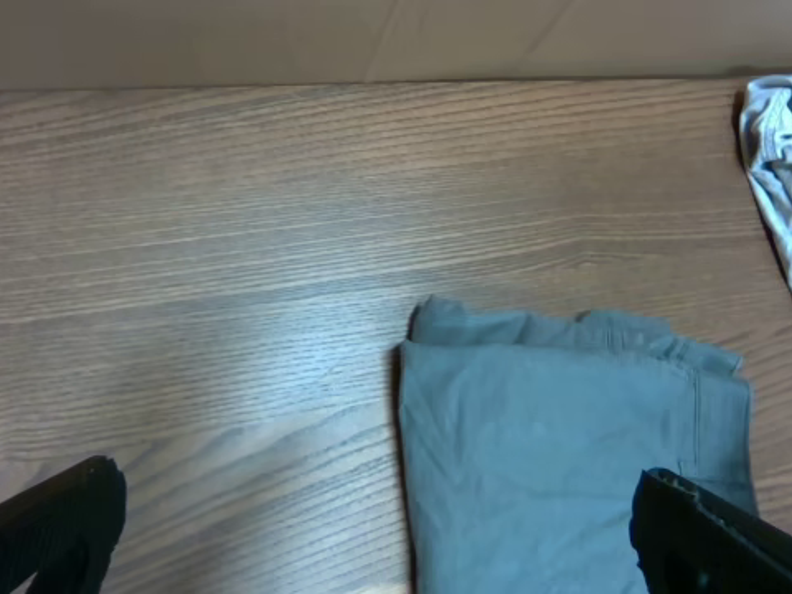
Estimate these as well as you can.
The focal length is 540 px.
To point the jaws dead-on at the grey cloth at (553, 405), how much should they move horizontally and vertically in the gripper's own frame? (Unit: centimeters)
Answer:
Right 13.5 cm; down 18.9 cm.
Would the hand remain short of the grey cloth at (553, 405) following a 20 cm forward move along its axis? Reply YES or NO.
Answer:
YES.
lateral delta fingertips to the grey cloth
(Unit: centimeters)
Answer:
Right 13.5 cm.
